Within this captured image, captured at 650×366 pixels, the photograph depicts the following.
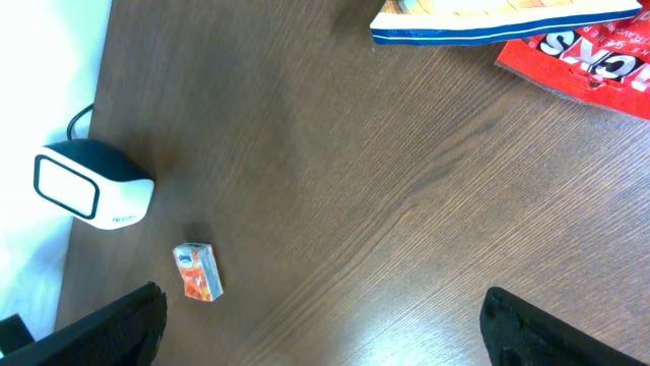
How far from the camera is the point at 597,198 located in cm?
24.3

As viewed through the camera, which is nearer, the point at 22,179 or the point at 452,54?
the point at 452,54

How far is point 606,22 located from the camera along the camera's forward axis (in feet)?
0.59

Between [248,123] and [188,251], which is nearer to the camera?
[248,123]

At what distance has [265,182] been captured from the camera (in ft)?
1.23

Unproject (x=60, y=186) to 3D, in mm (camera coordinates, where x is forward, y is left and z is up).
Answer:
(418, 335, -6)

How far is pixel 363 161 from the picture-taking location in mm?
315

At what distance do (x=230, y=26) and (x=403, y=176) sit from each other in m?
0.23

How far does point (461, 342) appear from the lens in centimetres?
32.7

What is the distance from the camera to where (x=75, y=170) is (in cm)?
40.2

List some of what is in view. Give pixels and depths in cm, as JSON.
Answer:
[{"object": "blue-edged packet", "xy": [488, 20], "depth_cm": 19.9}, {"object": "white scanner", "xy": [93, 186], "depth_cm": 40.7}]

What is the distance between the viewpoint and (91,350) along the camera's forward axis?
66mm

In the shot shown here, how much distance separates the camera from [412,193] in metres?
0.30

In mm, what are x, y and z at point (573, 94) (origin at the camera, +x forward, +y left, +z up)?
(201, -155, 54)

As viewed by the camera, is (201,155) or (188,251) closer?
(201,155)

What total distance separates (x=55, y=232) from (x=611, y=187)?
30.84 inches

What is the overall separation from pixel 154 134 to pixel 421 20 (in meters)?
0.37

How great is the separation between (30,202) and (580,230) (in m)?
0.70
